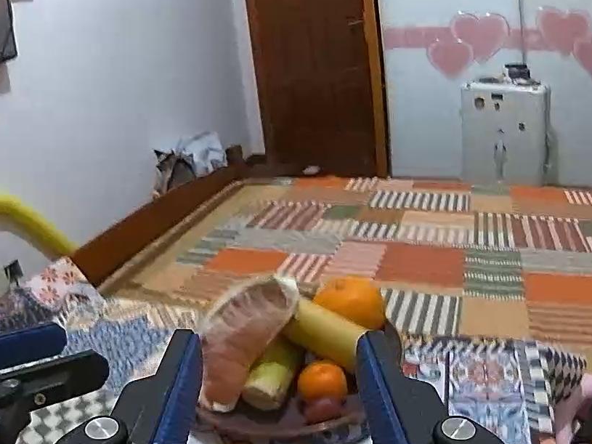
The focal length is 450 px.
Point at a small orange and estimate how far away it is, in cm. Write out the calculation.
Pixel: (354, 299)
Opposite edges: (325, 283), (385, 312)
Span in pixels = √((385 − 325)² + (312 − 283)²) = 67 px
Physical span ≈ 5.8 cm
Depth = focal length × physical span / span in pixels = 450 × 5.8 / 67 = 39.0 cm
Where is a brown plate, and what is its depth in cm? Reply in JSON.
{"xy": [242, 424], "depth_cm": 30.9}
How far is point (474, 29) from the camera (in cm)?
177.6
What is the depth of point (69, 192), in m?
1.624
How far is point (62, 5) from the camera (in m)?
1.464
